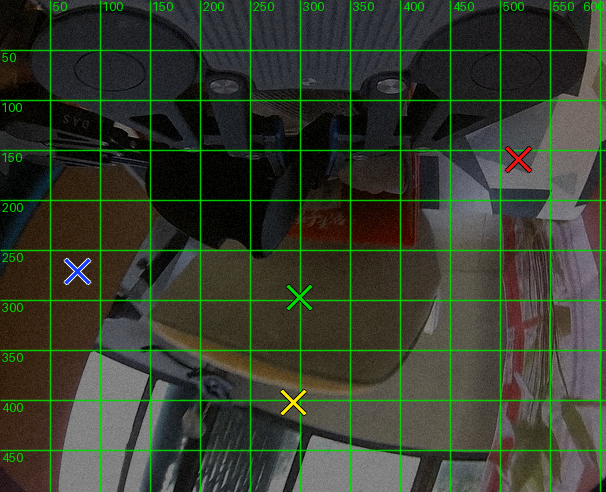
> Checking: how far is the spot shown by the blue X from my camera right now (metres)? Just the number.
0.515
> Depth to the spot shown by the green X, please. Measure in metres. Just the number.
0.354
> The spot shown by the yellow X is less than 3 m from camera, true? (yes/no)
Yes
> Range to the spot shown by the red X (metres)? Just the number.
0.296
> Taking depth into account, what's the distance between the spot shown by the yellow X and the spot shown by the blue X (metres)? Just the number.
1.341
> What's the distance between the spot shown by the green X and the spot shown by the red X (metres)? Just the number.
0.352
